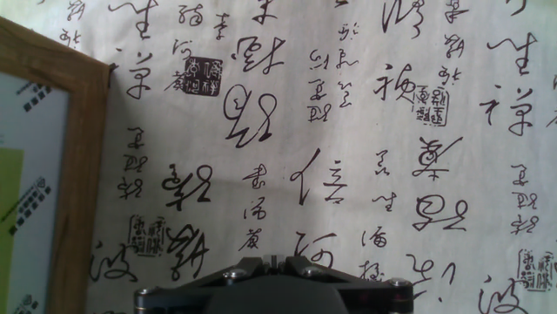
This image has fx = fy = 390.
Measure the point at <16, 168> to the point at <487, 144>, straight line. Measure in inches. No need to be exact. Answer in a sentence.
The distance of the point at <16, 168> from the point at <487, 144> is about 13 in.
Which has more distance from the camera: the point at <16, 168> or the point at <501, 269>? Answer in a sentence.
In terms of distance to the camera, between the point at <501, 269> and the point at <16, 168> the larger belongs to the point at <501, 269>.
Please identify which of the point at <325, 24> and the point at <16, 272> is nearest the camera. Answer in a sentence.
Of the point at <325, 24> and the point at <16, 272>, the shallower in depth is the point at <16, 272>.
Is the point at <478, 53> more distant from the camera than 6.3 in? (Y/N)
Y
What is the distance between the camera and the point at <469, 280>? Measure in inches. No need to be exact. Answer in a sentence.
The estimated depth of the point at <469, 280> from the camera is 12 in.
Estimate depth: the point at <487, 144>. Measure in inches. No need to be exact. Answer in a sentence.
The camera is separated from the point at <487, 144> by 12 in.
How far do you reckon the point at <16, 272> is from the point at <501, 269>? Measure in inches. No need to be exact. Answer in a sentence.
From the point at <16, 272> to the point at <501, 269> it is 13 in.
